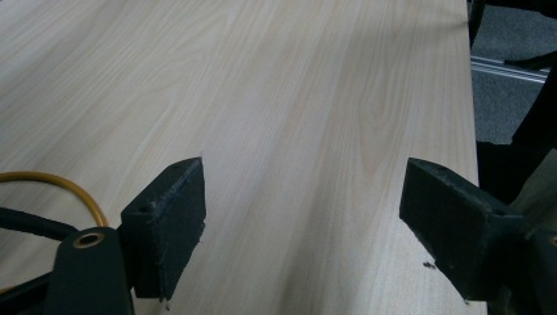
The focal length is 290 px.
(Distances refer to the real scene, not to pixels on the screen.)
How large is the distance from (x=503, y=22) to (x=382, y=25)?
1.582 m

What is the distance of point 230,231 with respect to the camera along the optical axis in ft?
0.552

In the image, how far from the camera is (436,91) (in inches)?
9.03

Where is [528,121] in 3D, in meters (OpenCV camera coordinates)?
(0.383, -0.054, 0.429)

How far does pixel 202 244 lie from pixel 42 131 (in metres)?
0.157

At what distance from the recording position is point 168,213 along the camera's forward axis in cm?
7.3

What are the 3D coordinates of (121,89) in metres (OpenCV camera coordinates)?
(-0.129, -0.055, 0.234)

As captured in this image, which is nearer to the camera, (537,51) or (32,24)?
(32,24)

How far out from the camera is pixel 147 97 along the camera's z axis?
22.8 cm

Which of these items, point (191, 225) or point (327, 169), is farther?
point (327, 169)

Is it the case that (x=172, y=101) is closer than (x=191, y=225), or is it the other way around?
(x=191, y=225)

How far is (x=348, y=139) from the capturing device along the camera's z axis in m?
0.204

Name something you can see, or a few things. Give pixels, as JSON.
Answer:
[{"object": "yellow cable", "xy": [62, 184]}]

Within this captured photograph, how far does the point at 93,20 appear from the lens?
0.947 ft

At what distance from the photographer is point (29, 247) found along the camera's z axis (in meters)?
0.164

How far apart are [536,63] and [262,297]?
158.6 centimetres

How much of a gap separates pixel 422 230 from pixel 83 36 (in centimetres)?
33.0

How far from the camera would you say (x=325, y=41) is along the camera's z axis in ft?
0.869
